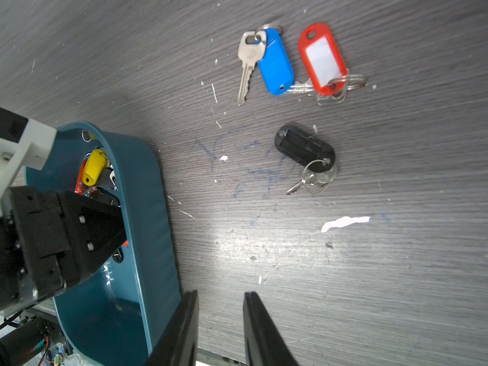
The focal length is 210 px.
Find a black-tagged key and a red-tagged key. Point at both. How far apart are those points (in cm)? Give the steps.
Black-tagged key: at (299, 145), depth ≈ 16.4 cm
Red-tagged key: at (323, 61), depth ≈ 14.5 cm
Gap in the image plane ≈ 5.3 cm
Depth gap = 16.4 - 14.5 = 1.9 cm
Distance = √(gap in the image plane² + depth gap²) = √(5.3² + 1.9²) = 5.6 cm
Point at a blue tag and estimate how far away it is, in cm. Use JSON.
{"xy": [274, 65], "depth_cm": 15.9}
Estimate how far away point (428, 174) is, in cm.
13.4
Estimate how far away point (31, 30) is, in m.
0.312
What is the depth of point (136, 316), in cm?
28.1
